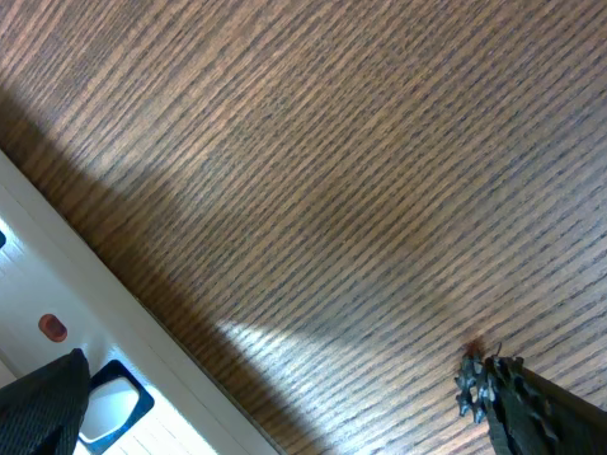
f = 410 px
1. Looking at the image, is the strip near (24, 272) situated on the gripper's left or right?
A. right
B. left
B
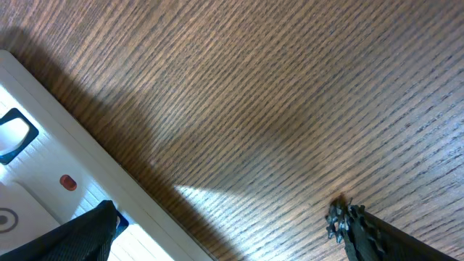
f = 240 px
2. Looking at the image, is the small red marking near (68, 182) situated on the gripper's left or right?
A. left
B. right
A
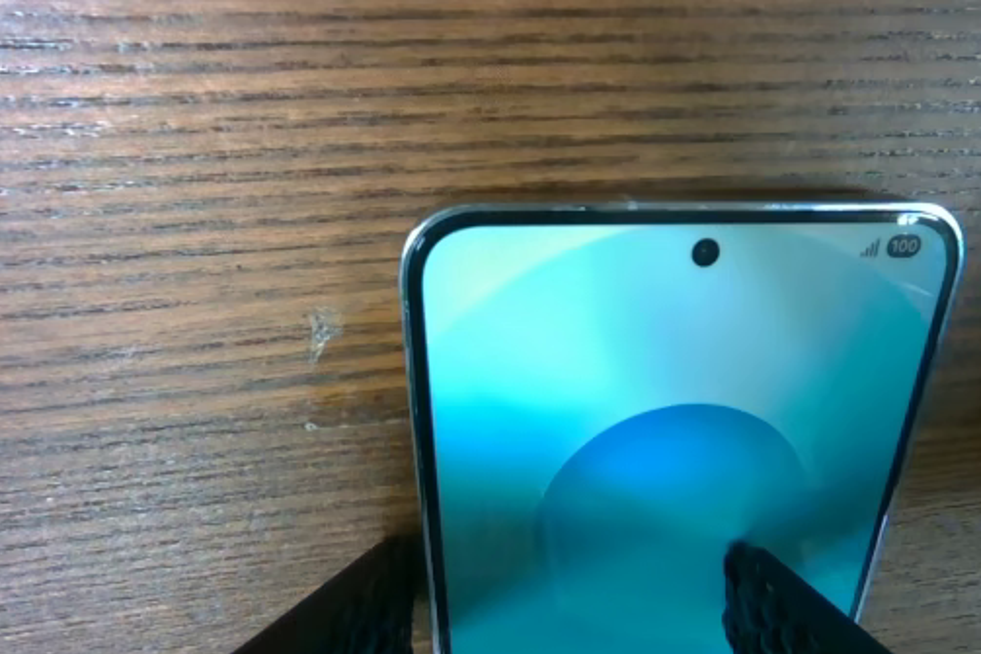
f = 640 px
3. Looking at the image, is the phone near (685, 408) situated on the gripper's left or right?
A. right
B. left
A
